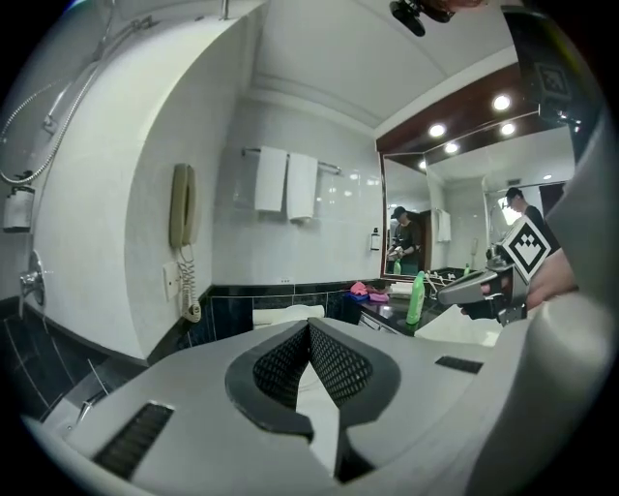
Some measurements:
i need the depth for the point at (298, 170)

About 73.8 centimetres

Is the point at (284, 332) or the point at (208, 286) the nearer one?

The point at (284, 332)

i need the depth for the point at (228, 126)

About 63.1 centimetres

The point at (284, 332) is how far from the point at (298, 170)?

About 80.2 centimetres

